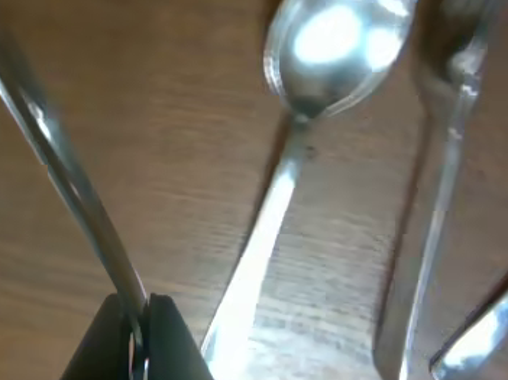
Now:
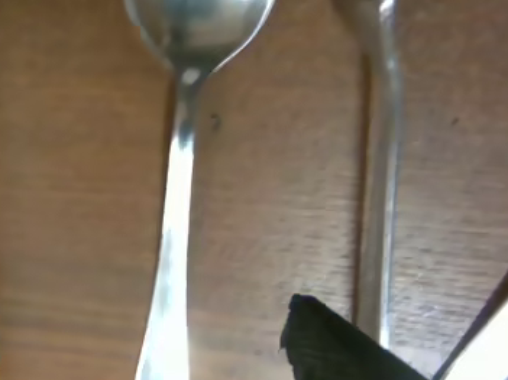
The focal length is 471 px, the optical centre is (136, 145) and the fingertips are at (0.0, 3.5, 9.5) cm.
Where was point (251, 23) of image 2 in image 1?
[361, 89]
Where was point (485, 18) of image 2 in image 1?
out of view
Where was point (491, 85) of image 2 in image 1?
out of view
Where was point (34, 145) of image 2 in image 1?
[160, 154]
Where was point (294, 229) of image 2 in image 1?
[351, 240]
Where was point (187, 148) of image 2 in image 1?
[286, 171]
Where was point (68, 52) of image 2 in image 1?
[204, 84]
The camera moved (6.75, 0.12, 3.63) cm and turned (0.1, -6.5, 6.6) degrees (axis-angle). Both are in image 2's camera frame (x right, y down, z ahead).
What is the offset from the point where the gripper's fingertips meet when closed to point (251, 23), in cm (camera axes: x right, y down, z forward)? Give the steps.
Match in image 1: (361, 89)
Lens distortion: small
Corrected for the turn = (361, 89) rotated by (-0.1, 6.5, -6.6) degrees = (422, 56)
Shift in x = 422 - 251 = 171 px
Pixels from centre = 422 - 136 = 286 px
Depth = (focal length * move right - pixels from centre * move ahead) / shift = (471 * 6.75 - 286 * 3.63) / 171 = (3179.25 - 1038.18) / 171 = 2141.07 / 171 = 12.5 cm
Right of the camera = (x - centre x) * depth / focal length = (251 - 136) * 12.5 / 471 = 3.1 cm
Down from the camera = (y - centre y) * depth / focal length = (23 - 145) * 12.5 / 471 = -3.2 cm
From the fingertips = (right, down, depth) - fingertips = (3.1, -3.2, 12.5) - (0.0, 3.5, 9.5) = (3.1, -6.7, 3.0) cm
Between the fingers? no
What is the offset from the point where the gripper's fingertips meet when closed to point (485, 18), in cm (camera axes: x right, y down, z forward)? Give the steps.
Match in image 1: out of view, so can't triangulate
Depth: about 12.4 cm
Right of the camera = (x - centre x) * depth / focal length = (485 - 136) * 12.4 / 471 = 9.2 cm
Down from the camera = (y - centre y) * depth / focal length = (18 - 145) * 12.4 / 471 = -3.3 cm
From the fingertips = (right, down, depth) - fingertips = (9.2, -3.3, 12.4) - (0.0, 3.5, 9.5) = (9.2, -6.8, 2.9) cm
Between the fingers? no
